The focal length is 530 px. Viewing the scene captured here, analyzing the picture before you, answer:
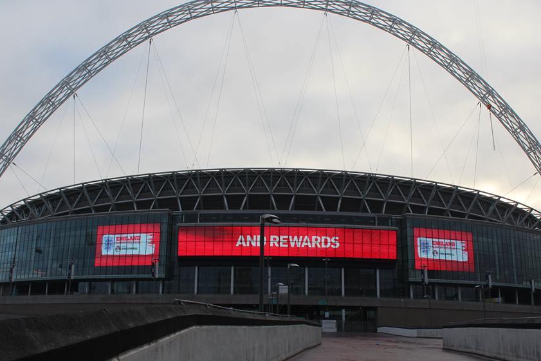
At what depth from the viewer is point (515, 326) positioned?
20333mm

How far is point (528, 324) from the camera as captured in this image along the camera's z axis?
18853 mm

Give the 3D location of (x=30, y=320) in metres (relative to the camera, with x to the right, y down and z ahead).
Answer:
(-2.21, 1.29, 4.83)

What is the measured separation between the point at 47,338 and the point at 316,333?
36291 millimetres

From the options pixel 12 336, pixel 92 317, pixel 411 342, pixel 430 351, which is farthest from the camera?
pixel 411 342

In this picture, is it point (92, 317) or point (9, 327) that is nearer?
point (9, 327)

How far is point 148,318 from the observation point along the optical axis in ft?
25.3

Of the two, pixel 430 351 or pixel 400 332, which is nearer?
pixel 430 351

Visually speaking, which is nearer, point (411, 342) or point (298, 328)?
point (298, 328)

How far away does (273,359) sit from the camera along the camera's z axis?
19.8 m

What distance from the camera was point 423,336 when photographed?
66.7 m

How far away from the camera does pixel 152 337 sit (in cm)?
776

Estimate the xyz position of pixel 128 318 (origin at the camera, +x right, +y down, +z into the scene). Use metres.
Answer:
(-1.89, 1.83, 6.99)

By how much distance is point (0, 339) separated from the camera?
4286mm

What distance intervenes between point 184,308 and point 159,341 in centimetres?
194

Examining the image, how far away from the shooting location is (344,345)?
3983 cm

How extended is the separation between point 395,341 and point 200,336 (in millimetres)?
42430

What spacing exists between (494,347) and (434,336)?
44.9 m

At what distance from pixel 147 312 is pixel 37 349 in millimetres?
3390

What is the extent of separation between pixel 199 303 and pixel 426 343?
3766 centimetres

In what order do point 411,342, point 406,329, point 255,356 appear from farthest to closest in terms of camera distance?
point 406,329, point 411,342, point 255,356

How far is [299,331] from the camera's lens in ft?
95.8

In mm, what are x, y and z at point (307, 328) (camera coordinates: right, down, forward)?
(2407, 9532, 34120)
